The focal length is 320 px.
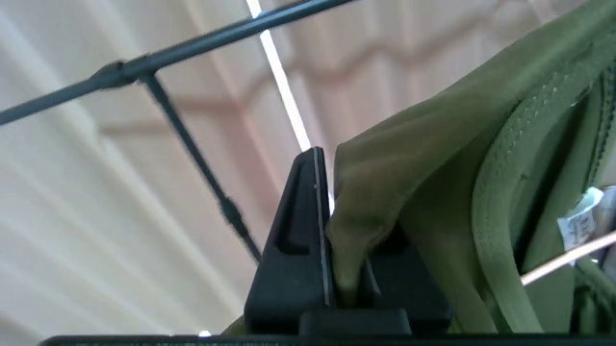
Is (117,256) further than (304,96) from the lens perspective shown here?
Yes

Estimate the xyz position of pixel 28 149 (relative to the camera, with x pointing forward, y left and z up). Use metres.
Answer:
(0.690, 0.605, 0.058)

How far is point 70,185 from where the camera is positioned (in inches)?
29.98

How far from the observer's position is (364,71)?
0.61 meters

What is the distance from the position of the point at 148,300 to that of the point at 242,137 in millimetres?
749

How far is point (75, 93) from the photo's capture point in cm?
44.0

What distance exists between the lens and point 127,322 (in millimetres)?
1163

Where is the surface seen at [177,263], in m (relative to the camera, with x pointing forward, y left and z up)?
(0.981, 0.390, -0.277)

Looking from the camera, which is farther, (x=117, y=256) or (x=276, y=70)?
(x=117, y=256)

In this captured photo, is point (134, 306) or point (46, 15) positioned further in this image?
point (134, 306)

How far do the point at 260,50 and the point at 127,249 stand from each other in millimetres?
716

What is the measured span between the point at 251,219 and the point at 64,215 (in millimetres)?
492

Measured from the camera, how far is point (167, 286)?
1.05m

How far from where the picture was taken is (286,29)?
0.53 meters

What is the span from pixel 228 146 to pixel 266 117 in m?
0.12

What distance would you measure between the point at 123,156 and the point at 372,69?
1.832 ft

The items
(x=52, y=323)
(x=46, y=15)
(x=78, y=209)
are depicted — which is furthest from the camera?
(x=52, y=323)

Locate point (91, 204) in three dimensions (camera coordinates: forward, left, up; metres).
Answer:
(0.802, 0.540, -0.074)

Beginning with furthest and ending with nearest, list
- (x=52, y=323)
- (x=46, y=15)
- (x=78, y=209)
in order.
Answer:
(x=52, y=323) → (x=78, y=209) → (x=46, y=15)

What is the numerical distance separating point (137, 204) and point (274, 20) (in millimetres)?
652

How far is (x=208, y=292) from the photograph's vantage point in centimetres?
110.2

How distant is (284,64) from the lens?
1.871 ft

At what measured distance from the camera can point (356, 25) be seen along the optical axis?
0.55m
